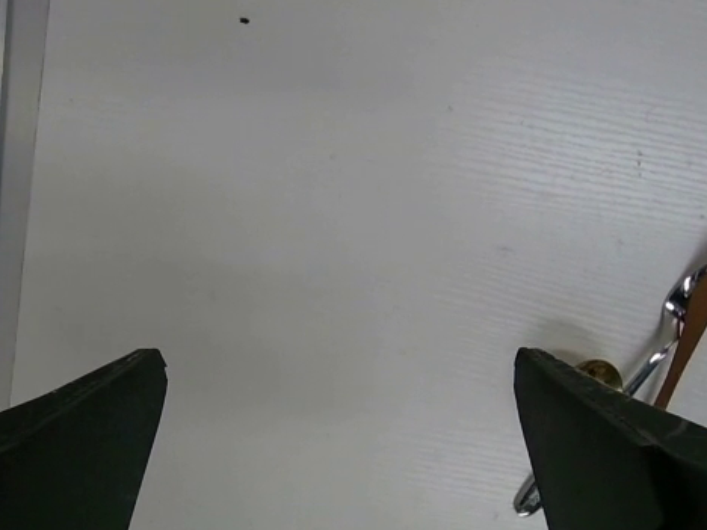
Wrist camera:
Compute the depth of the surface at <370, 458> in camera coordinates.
32.6 cm or so.

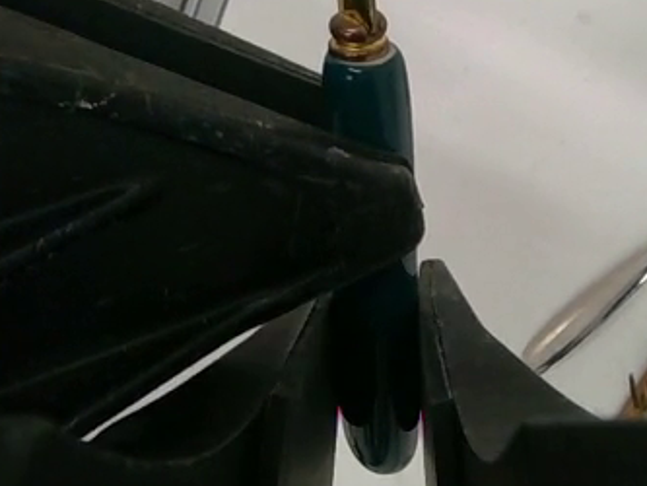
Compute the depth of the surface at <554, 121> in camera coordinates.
31.7 cm or so.

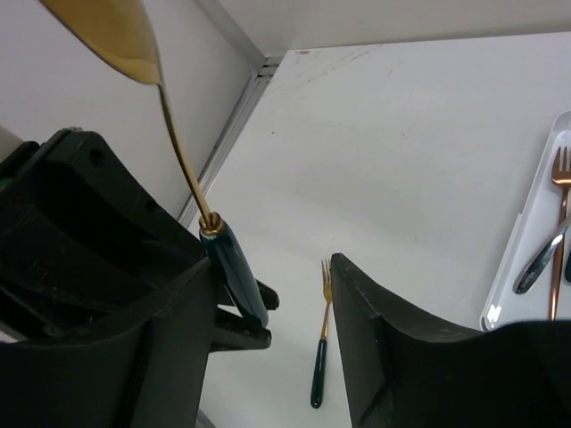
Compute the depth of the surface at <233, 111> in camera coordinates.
88.9 cm or so.

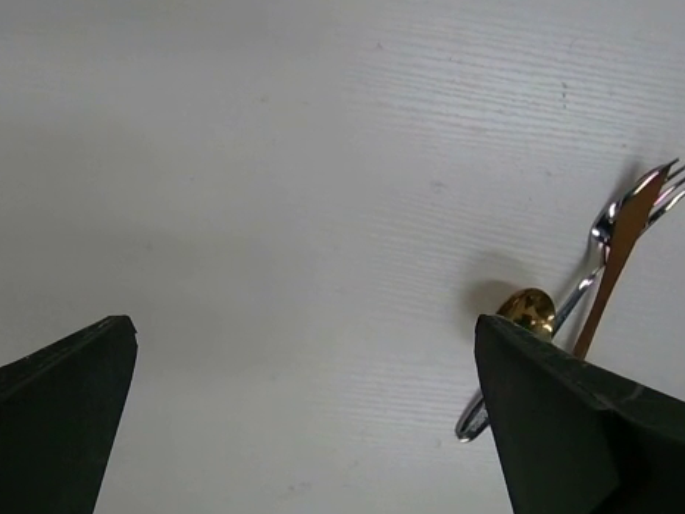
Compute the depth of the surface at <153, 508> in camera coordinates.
33.1 cm or so.

